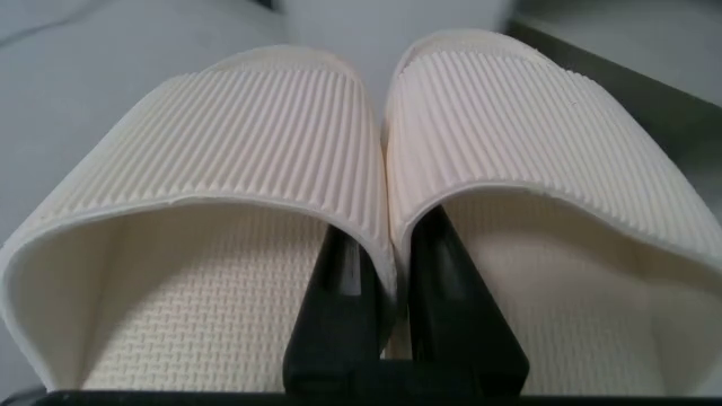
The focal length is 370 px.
pixel x=693, y=123 distance from viewpoint ... 10.9 inches
distance from camera to pixel x=698, y=158 ... 11.2 inches
pixel x=562, y=56 depth ... 12.6 inches
estimated 3D distance, pixel x=555, y=23 to pixel x=693, y=123 ... 5.1 inches
distance from camera to pixel x=641, y=87 ... 11.4 inches
sensor-to-pixel x=555, y=23 distance ... 12.1 inches
est. distance pixel x=698, y=158 to pixel x=562, y=56 ... 5.2 inches
